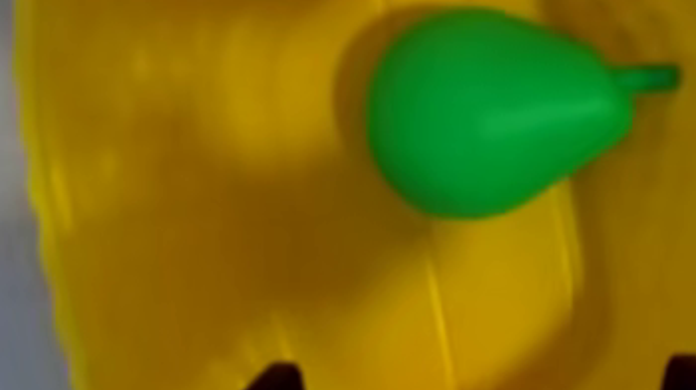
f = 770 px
Answer this for the image: the spot at pixel 24,257 closer to the camera than the pear at 492,112? True or false? False
Answer this for the image: the basket at 144,162 closer to the camera than the spot at pixel 82,297? True or false? False
Answer this for the image: the spot at pixel 579,134 closer to the camera than the spot at pixel 215,26? True or false? True
Answer this for the image: the spot at pixel 283,48 closer to the camera than the spot at pixel 124,287? True or false? False
How far apart, point to point, are the basket at 144,162 and the pear at 492,112 (cm)? Digits only. 10.8
Estimate how far the spot at pixel 579,134 lies from the spot at pixel 124,287 in the physical scene. I need it in cm. Digits only. 14.1
Guess how far the spot at pixel 265,235 is from the lens. I need it in cm. Digits only. 28.4
